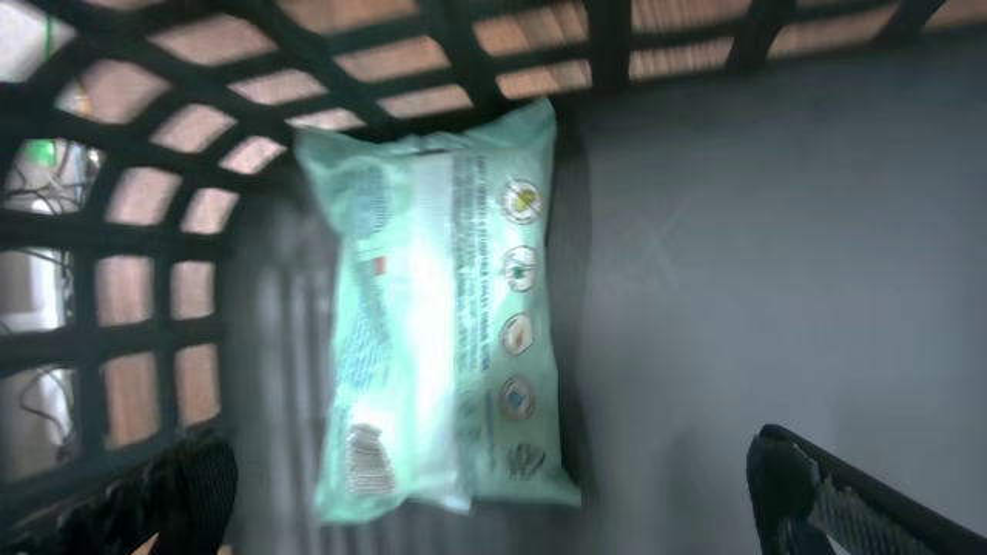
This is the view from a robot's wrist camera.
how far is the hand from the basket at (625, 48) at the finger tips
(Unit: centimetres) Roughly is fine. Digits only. 10
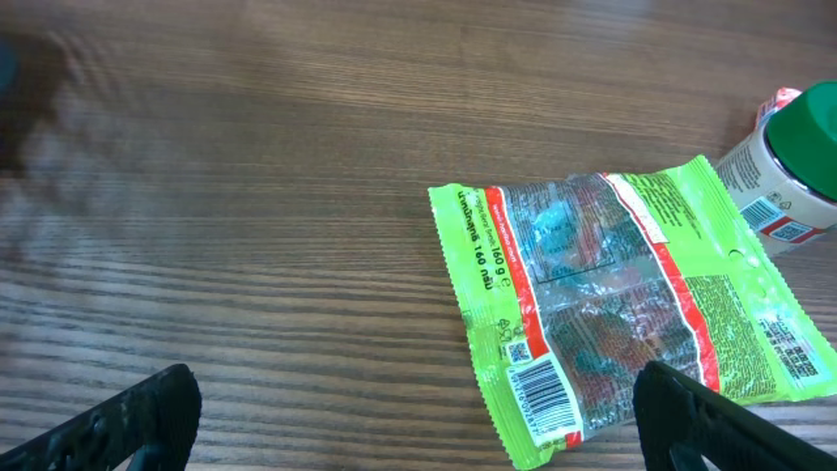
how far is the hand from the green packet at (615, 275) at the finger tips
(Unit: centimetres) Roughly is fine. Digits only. 15
